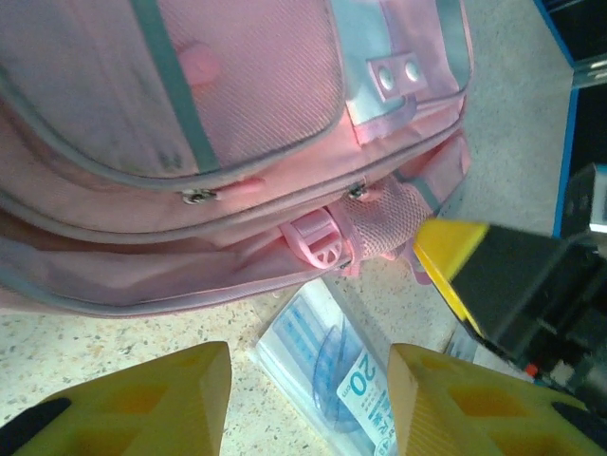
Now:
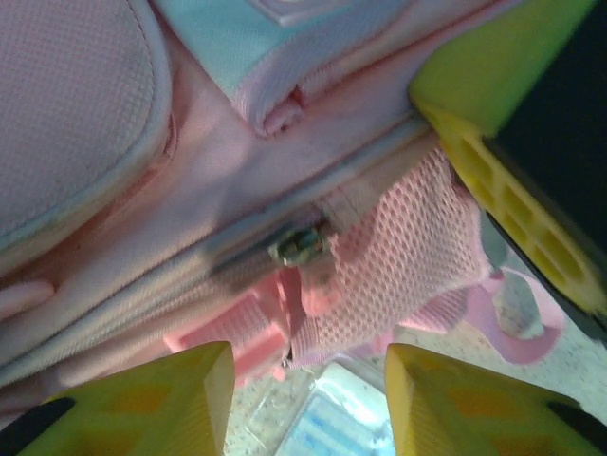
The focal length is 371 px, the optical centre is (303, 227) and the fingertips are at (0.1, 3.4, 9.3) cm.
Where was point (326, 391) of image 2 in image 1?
[306, 295]
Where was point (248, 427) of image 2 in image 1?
[253, 306]
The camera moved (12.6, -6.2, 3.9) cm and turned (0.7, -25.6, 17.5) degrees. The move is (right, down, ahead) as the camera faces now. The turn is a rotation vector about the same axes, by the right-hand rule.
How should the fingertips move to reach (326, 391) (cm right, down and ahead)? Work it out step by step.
In image 1: (306, 295)
Lens distortion: small
Without the rotation = (306, 295) rotated by (-0.7, 25.6, -17.5) degrees = (507, 276)
Disparity in x = 507 - 326 = 181 px
Pixels from centre = 507 - 303 = 204 px
Depth = (focal length * move right - pixels from centre * move ahead) / disparity = (371 * 12.6 - 204 * 3.9) / 181 = (4674.6 - 795.6) / 181 = 3879 / 181 = 21.4 cm
Right of the camera = (x - centre x) * depth / focal length = (326 - 303) * 21.4 / 371 = 1.3 cm
Down from the camera = (y - centre y) * depth / focal length = (391 - 227) * 21.4 / 371 = 9.5 cm
From the fingertips = (right, down, depth) - fingertips = (1.3, 9.5, 21.4) - (0.1, 3.4, 9.3) = (1.2, 6.1, 12.1) cm
Would closing now pinch that exact spot? no
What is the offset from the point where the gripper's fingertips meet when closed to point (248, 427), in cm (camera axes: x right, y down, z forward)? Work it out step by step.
In image 1: (253, 306)
Lens distortion: small
Without the rotation = (253, 306) rotated by (-0.7, 25.6, -17.5) degrees = (450, 301)
Disparity in x = 450 - 248 = 202 px
Pixels from centre = 450 - 303 = 147 px
Depth = (focal length * move right - pixels from centre * move ahead) / disparity = (371 * 12.6 - 147 * 3.9) / 202 = (4674.6 - 573.3) / 202 = 4101.3 / 202 = 20.3 cm
Right of the camera: about -3.0 cm
Down from the camera: about 11.1 cm
From the fingertips = (right, down, depth) - fingertips = (-3.0, 11.1, 20.3) - (0.1, 3.4, 9.3) = (-3.1, 7.7, 11.0) cm
Would closing now pinch that exact spot? no
